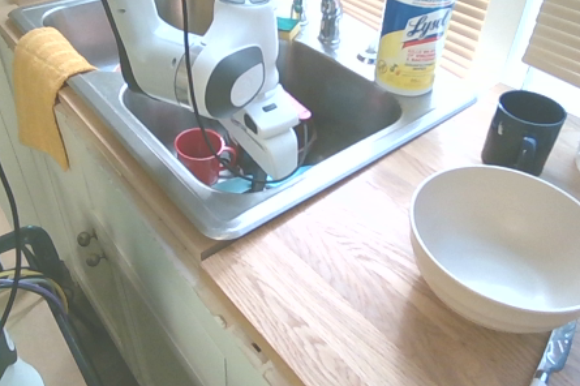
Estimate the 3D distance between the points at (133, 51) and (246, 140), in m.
0.23
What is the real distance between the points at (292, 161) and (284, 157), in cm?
1.8
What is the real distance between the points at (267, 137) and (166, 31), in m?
0.20
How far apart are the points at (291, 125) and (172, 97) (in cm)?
17.3
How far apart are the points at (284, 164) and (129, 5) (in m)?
0.30
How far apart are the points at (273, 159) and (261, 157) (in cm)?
4.6
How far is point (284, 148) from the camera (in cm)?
71.1
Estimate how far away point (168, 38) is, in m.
0.64
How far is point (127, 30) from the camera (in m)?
0.61
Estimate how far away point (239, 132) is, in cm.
80.2
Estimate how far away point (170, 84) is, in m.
0.62
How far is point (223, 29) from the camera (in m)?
0.62
